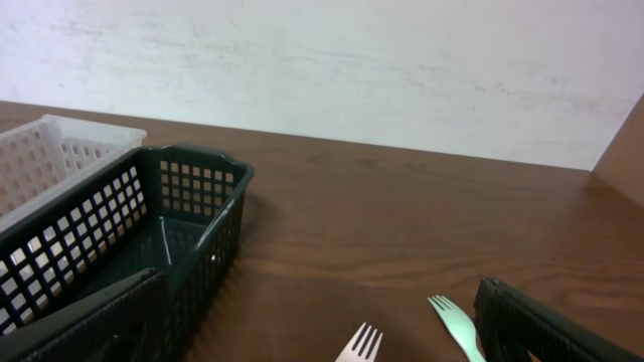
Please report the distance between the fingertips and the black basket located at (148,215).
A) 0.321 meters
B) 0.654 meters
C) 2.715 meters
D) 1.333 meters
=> A
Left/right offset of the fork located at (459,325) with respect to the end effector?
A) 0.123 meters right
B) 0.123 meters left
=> A
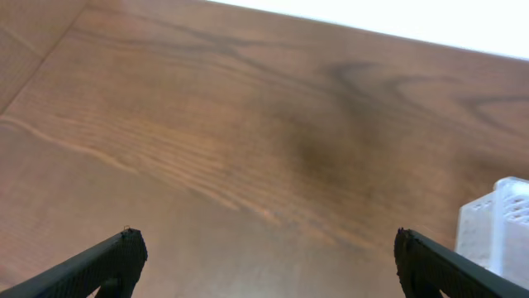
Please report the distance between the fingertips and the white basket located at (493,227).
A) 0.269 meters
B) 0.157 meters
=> A
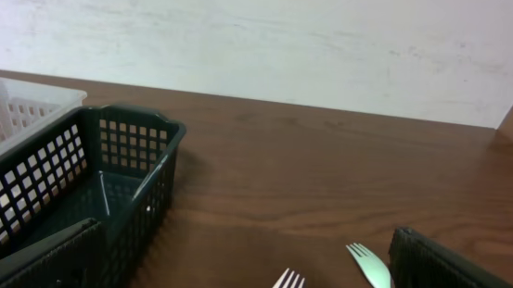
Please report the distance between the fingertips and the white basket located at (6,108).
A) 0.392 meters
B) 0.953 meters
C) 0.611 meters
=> A
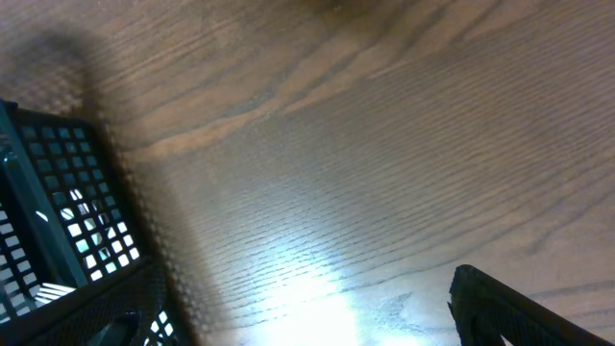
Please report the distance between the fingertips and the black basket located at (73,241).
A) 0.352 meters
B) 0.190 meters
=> B
